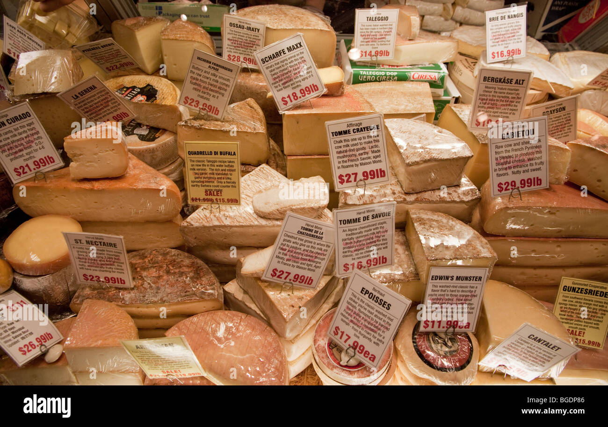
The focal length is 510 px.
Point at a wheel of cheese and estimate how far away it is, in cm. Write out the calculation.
Pixel: (437, 354)
Edge pixels: (394, 338), (476, 370)
Size in the image = sqrt((476 - 394)^2 + (370 - 338)^2) = 88 px
True size ≈ 12.0 cm
Distance from the camera = focal length * true size / size in the image = 510 * 12.0 / 88 = 69.5 cm
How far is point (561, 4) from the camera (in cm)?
110.0
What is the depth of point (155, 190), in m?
0.786
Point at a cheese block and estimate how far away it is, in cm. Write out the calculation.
Pixel: (103, 195)
Edge pixels: (12, 194), (180, 195)
Size in the image = sqrt((180 - 12)^2 + (195 - 194)^2) = 168 px
True size ≈ 26.2 cm
Distance from the camera = focal length * true size / size in the image = 510 * 26.2 / 168 = 79.5 cm
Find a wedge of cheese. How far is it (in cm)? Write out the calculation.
Pixel: (231, 129)
Edge pixels: (177, 128), (267, 133)
Size in the image = sqrt((267 - 177)^2 + (133 - 128)^2) = 90 px
True size ≈ 15.4 cm
Distance from the camera = focal length * true size / size in the image = 510 * 15.4 / 90 = 87.3 cm
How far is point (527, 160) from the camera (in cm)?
77.8
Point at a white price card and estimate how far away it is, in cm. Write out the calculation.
Pixel: (528, 353)
Edge pixels: (479, 362), (579, 348)
Size in the image = sqrt((579 - 479)^2 + (362 - 348)^2) = 101 px
True size ≈ 12.9 cm
Distance from the camera = focal length * true size / size in the image = 510 * 12.9 / 101 = 65.1 cm
